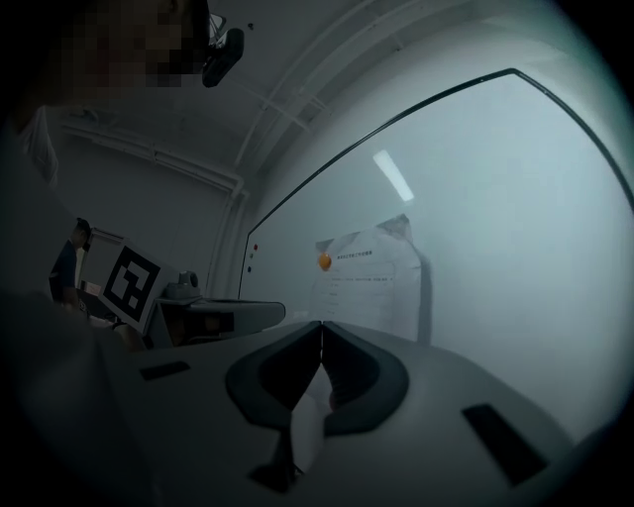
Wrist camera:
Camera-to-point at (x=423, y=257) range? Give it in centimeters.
Around 16.0 centimetres.

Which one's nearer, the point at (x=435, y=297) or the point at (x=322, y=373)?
Looks like the point at (x=435, y=297).

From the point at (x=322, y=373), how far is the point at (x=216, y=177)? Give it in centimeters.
238.0 centimetres or so.

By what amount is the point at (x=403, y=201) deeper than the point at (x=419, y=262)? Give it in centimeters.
3.5 centimetres more distance.

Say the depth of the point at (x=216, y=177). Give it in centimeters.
169.7 centimetres, roughly.

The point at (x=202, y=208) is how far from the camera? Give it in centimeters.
171.3 centimetres or so.

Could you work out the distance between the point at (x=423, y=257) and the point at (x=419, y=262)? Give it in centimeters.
I get 0.8 centimetres.

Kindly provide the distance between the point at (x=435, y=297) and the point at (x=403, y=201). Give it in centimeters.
Looks like 13.7 centimetres.

